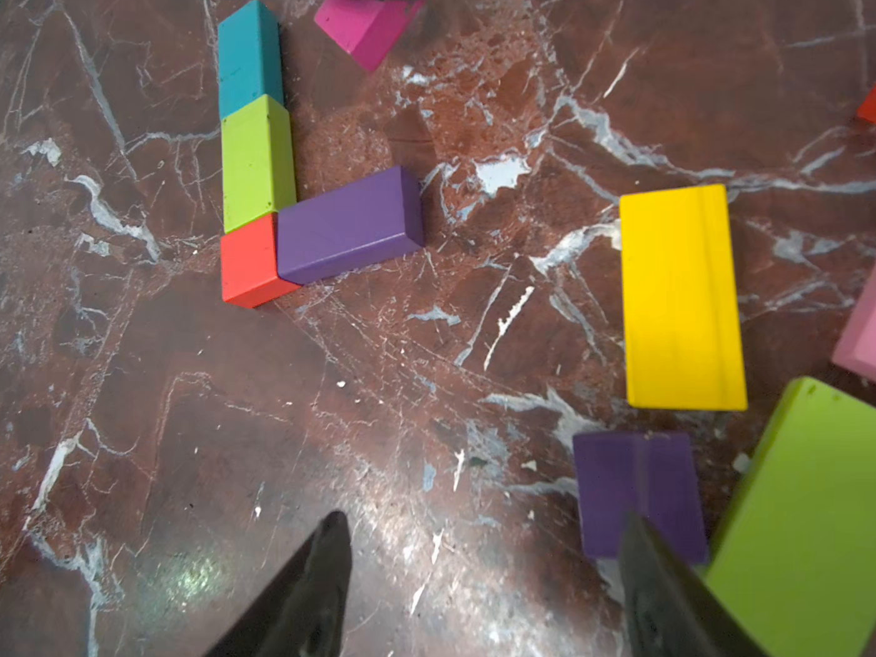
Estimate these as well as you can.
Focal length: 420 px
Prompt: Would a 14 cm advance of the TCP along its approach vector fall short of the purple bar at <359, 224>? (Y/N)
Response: N

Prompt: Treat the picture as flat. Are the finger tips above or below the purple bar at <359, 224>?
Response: below

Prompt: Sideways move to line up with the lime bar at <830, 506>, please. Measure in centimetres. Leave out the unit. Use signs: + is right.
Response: 8

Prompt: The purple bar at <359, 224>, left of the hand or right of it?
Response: left

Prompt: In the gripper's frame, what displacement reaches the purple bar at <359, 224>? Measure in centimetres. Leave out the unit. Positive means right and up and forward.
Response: (-5, 4, 9)

